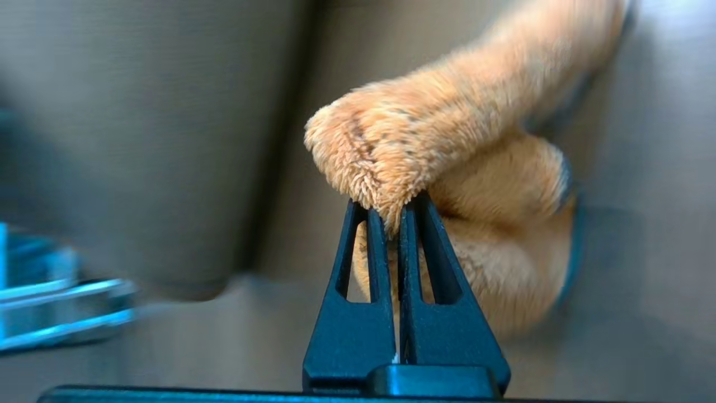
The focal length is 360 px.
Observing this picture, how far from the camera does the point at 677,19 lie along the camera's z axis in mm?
161

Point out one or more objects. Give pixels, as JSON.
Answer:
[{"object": "cloth", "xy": [447, 157]}]

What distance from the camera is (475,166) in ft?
0.440

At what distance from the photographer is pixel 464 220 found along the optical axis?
0.459 ft
